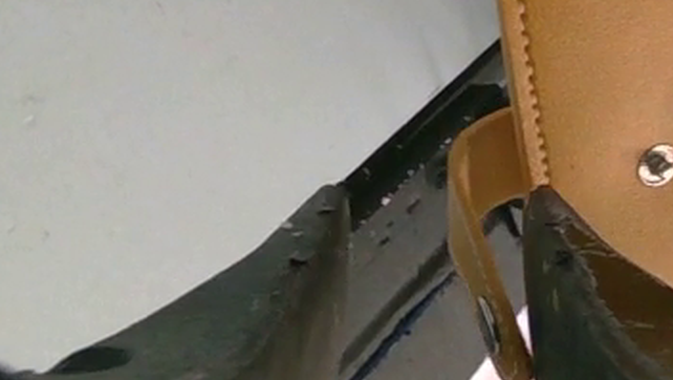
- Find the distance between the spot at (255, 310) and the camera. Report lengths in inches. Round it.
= 4
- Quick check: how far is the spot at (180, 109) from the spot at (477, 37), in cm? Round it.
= 17
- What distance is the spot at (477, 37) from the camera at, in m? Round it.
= 0.41
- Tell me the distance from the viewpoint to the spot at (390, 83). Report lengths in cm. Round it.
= 38
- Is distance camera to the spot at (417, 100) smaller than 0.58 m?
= Yes.
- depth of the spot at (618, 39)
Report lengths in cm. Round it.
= 15
